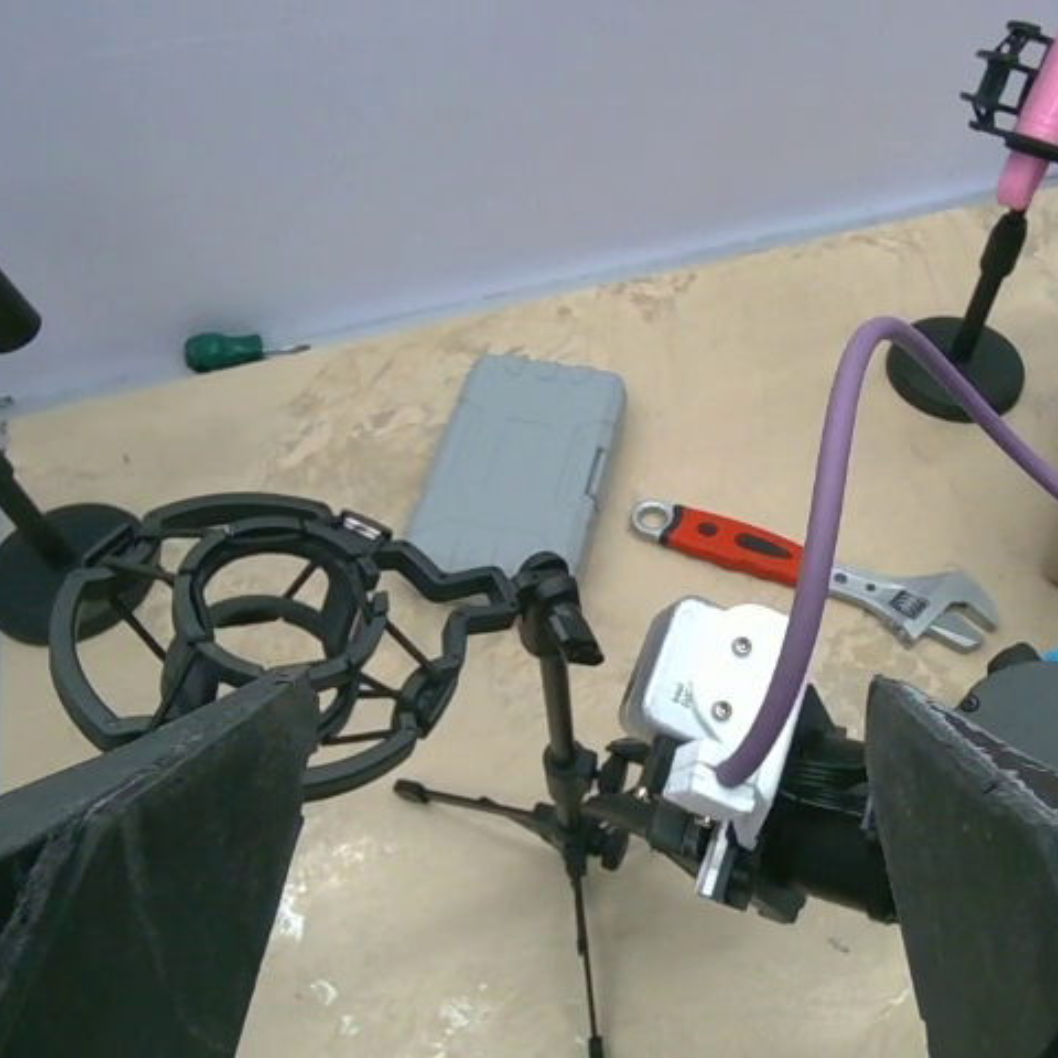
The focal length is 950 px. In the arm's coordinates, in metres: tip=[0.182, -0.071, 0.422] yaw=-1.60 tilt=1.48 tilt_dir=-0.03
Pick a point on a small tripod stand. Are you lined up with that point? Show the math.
Small tripod stand: pixel (554, 629)
Going straight down, the gripper lands: below the picture
Gap right in the picture ≈ -0.018 m
Gap up in the picture ≈ 0.082 m
Picture right, in the arm's axes = (cos(yaw), sin(yaw)) = (cos(-1.60), sin(-1.60)) = (-0.029, -1.000)
Picture up, in the arm's axes = (-sin(yaw), cos(yaw)) = (1.000, -0.029)
Move = gap right * picture right + gap up * picture up = -0.018 * (-0.029, -1.000) + 0.082 * (1.000, -0.029) = (0.083, 0.016) m
Goal = tip + move = (0.182, -0.071) + (0.083, 0.016) = (0.265, -0.055) m
Length of the move = sqrt(0.083^2 + 0.016^2) = 0.085 m
Lined up (within 0.02 m)? 0.085 >= 0.02, so no
